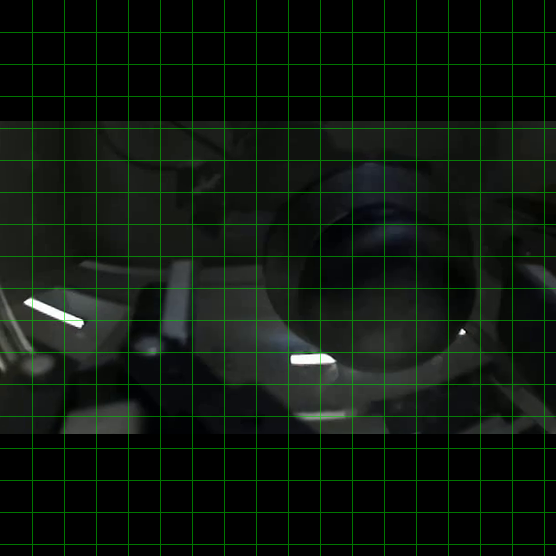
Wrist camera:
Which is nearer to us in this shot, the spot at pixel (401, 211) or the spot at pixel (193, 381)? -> spot at pixel (193, 381)
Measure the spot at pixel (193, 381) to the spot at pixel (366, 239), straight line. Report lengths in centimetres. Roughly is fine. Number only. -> 6
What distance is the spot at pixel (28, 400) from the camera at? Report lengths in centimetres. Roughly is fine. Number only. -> 10
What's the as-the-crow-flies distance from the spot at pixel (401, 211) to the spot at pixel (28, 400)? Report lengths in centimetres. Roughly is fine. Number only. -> 9
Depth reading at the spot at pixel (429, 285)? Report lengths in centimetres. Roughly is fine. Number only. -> 16
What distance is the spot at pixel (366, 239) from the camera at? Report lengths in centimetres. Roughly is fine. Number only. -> 15
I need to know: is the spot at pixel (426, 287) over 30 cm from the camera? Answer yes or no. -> no
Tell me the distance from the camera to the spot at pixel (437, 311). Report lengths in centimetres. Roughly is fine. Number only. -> 16
